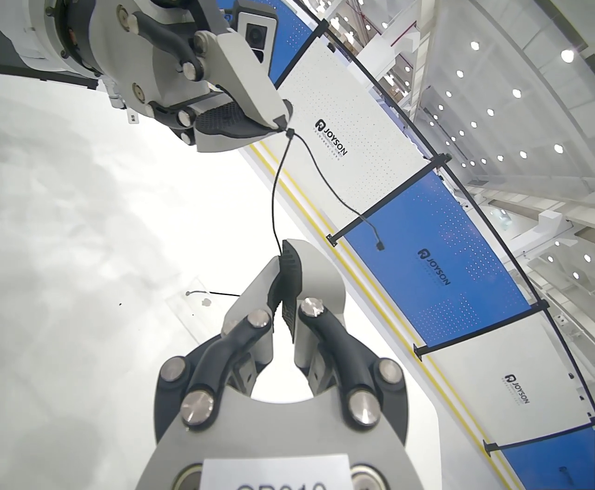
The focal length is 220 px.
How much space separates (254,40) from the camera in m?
0.192

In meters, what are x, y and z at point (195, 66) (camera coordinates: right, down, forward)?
(-0.046, -0.084, 0.101)

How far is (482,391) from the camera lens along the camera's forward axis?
2.072 m

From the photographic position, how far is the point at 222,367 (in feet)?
0.224

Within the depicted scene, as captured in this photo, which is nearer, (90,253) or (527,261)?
(90,253)

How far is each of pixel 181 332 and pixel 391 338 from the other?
225.0 centimetres

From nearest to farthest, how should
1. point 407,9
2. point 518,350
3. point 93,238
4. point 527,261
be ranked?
point 93,238 < point 518,350 < point 407,9 < point 527,261

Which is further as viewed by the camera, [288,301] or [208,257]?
[208,257]

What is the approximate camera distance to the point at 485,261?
161.7 cm

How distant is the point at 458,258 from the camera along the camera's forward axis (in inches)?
65.91

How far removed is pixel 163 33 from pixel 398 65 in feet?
26.179

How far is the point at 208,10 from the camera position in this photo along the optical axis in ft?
0.316

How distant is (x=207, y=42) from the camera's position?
9.7 centimetres

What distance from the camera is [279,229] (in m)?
0.505

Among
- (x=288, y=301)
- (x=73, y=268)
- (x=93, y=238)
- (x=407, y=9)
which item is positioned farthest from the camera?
(x=407, y=9)

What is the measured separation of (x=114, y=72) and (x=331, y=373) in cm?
19.7

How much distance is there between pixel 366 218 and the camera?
1.785 metres

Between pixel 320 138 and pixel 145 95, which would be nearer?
pixel 145 95

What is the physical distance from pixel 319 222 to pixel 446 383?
6.719 ft

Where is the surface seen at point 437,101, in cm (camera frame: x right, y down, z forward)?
(432.2, -430.1, 648.5)

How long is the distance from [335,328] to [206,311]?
9.50 inches

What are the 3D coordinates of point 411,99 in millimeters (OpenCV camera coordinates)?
(3450, -4243, 6378)

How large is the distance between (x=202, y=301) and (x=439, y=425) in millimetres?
2578
